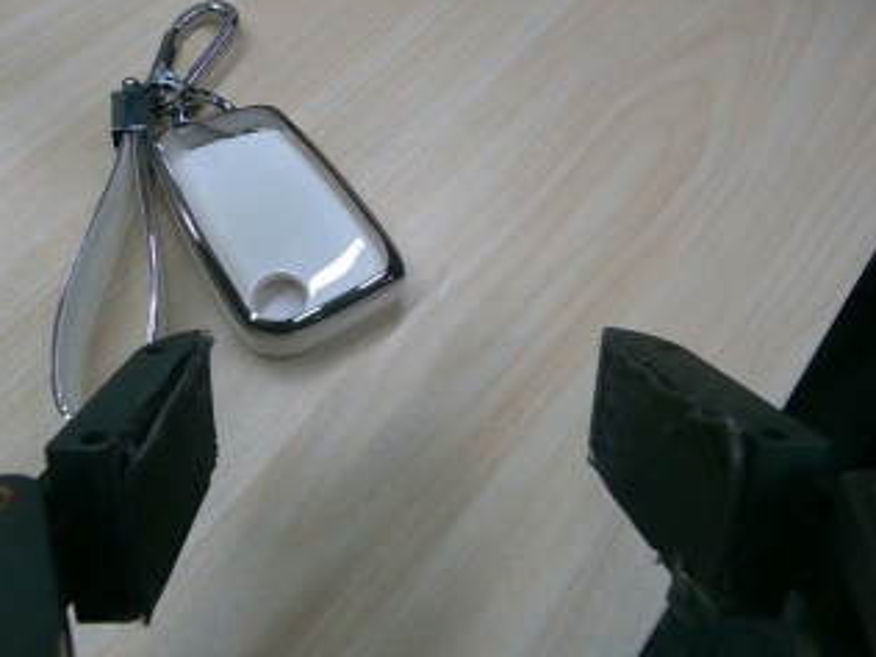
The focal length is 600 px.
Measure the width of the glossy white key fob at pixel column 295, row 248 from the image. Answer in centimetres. 4.1 cm
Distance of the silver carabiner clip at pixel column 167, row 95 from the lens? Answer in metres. 0.164 m
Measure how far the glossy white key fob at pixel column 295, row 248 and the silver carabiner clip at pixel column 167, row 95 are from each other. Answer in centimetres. 6.3 cm
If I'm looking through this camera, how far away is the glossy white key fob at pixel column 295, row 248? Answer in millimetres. 140 mm
